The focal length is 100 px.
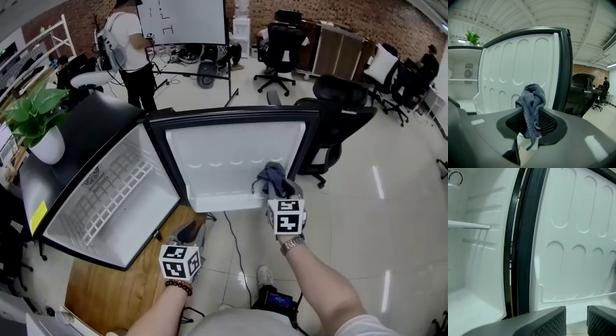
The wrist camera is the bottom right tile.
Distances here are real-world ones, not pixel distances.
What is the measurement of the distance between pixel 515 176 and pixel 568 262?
9.02 inches

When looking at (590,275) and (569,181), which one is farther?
(590,275)

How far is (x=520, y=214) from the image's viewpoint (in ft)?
0.640

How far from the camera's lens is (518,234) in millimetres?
200

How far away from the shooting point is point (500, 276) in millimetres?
238

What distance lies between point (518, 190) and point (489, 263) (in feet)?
0.577

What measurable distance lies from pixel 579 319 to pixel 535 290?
14.5 cm

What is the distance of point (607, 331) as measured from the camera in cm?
5.2

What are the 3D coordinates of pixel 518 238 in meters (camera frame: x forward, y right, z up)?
(0.202, -0.027, 0.026)

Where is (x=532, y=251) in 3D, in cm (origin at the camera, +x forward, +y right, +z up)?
(20.6, 0.1, 0.1)

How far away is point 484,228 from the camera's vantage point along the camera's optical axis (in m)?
0.245

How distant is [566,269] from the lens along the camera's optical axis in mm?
227

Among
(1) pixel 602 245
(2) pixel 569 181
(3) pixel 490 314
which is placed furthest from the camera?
(3) pixel 490 314

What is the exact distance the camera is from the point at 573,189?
196mm

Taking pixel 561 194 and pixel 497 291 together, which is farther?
pixel 497 291

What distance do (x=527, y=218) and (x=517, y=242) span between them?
0.048 metres

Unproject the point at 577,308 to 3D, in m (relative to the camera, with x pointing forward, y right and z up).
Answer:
(0.230, 0.113, -0.157)

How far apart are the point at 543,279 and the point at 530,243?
0.087 meters

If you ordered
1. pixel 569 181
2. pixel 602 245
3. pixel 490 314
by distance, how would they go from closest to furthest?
pixel 569 181
pixel 602 245
pixel 490 314

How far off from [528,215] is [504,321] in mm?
169

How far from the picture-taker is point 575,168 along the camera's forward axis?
0.607 ft

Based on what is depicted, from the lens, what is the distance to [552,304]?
0.777 feet
